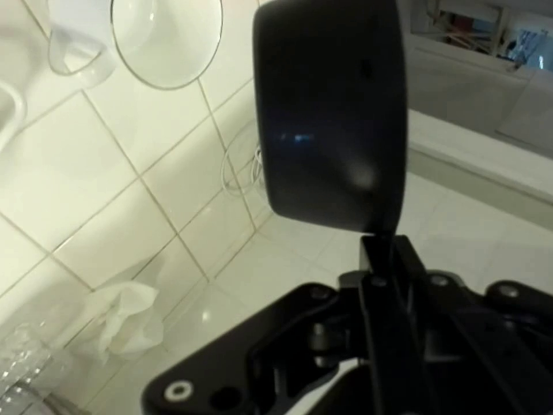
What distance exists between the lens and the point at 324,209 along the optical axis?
0.449 ft

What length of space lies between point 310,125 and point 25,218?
357 millimetres

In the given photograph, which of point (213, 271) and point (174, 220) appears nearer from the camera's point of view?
point (174, 220)

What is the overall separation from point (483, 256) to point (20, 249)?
0.558 meters

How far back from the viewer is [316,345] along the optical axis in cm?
11.9

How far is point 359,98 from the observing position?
0.116 metres

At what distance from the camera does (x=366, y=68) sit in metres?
0.114

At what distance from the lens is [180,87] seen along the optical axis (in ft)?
1.519

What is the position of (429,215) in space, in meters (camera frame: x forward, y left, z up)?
(0.642, -0.239, -0.013)

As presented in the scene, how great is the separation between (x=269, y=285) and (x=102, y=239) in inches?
10.37

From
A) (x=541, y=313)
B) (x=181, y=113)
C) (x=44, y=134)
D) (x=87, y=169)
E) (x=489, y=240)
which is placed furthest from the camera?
(x=489, y=240)

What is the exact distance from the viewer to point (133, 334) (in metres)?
0.518

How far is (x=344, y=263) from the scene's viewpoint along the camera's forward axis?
62.9 cm

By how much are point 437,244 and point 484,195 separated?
0.128 metres

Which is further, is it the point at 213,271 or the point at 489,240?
the point at 213,271

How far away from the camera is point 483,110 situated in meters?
2.357

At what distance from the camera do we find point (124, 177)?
1.508 feet

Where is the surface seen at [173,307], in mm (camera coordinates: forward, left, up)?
(639, 151, -148)

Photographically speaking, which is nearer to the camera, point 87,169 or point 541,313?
point 541,313

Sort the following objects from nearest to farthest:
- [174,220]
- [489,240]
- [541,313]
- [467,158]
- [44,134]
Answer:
[541,313] < [44,134] < [174,220] < [489,240] < [467,158]

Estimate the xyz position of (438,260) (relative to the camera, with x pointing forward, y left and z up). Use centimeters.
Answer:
(59.2, -23.3, -7.6)

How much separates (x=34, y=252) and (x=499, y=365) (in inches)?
16.89

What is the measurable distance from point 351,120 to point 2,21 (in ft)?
0.998
